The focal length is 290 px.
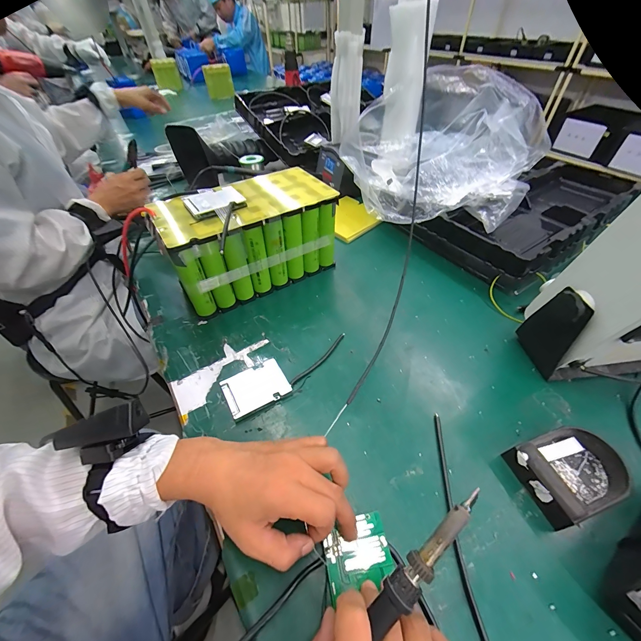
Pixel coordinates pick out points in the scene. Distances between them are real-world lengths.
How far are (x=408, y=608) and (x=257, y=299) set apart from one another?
0.430 m

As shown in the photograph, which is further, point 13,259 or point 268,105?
point 268,105

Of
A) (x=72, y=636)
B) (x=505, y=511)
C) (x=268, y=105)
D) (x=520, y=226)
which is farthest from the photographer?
(x=268, y=105)

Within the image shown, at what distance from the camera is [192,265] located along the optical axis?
40.4cm

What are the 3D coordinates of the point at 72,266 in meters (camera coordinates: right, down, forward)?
(-0.478, -0.105, 0.560)

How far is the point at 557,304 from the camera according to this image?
0.357 m

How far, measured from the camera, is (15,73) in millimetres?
909

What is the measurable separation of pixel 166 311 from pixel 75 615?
0.414 metres

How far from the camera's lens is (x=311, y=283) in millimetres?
543

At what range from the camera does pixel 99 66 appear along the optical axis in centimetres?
120.5

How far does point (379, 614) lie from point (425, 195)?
0.584m

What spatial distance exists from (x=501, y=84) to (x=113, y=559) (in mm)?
923

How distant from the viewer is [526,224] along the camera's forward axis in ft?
1.962

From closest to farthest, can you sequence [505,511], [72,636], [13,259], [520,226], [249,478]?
[249,478] < [505,511] < [72,636] < [13,259] < [520,226]

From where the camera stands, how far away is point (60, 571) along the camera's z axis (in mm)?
408

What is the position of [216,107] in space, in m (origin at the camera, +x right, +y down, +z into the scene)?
(-0.496, -1.020, 1.388)

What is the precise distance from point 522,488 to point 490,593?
105mm

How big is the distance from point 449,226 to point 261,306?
1.251 ft

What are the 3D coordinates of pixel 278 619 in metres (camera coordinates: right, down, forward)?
(-0.036, 0.258, 0.250)

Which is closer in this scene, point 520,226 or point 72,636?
point 72,636

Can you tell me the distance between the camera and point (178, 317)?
47.9 cm

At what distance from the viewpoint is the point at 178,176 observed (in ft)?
2.859

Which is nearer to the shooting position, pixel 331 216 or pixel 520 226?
pixel 331 216
